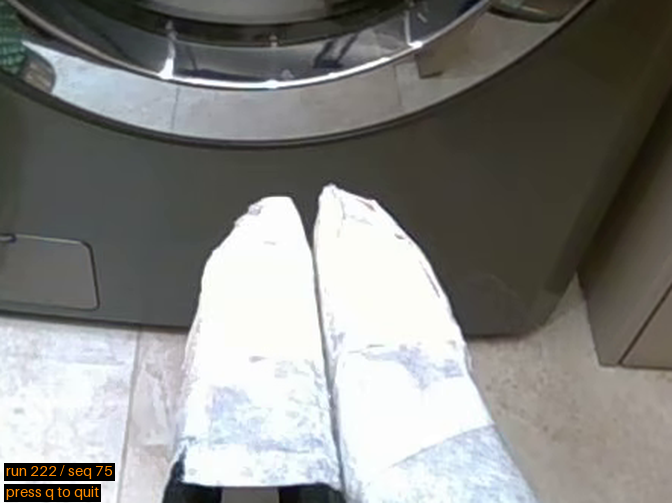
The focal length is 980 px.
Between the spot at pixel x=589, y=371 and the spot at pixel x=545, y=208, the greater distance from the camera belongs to the spot at pixel x=589, y=371.
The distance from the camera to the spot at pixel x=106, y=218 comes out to 0.850 m.
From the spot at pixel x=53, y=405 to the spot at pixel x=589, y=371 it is 0.546 m.
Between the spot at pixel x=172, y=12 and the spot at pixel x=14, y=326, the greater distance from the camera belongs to the spot at pixel x=14, y=326.
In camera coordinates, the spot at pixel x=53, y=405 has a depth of 0.932 m.
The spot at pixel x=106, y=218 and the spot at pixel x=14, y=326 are 0.213 m apart.
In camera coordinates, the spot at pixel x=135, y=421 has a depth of 0.935 m.
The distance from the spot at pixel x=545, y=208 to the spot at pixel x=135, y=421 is 0.430 m.
